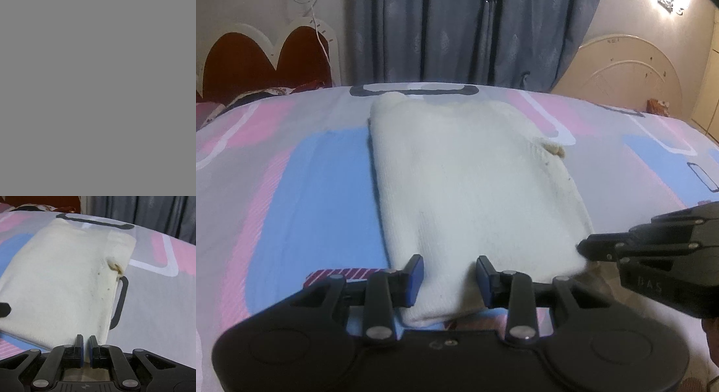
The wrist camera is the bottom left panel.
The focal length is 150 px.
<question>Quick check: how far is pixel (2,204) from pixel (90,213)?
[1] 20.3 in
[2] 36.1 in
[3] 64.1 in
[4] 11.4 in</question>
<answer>2</answer>
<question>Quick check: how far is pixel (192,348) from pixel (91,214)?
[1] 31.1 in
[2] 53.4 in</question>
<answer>2</answer>
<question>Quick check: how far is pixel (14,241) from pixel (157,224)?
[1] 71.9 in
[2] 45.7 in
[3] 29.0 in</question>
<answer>2</answer>
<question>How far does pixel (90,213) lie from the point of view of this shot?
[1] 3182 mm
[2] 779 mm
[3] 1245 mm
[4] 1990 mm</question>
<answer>3</answer>
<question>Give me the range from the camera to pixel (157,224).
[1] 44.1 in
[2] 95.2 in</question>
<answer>1</answer>
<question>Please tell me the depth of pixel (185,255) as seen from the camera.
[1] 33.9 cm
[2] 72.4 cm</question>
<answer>1</answer>
